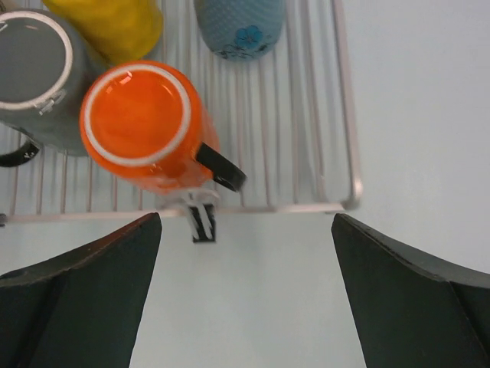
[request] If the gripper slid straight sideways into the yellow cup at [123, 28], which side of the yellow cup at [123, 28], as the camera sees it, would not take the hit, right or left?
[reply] Left
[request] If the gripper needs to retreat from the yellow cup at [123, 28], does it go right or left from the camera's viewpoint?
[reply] Right
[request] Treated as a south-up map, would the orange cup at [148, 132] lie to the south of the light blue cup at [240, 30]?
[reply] No
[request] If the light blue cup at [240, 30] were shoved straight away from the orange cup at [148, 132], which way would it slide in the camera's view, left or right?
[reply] Right
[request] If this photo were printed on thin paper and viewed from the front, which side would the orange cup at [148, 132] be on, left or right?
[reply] Left
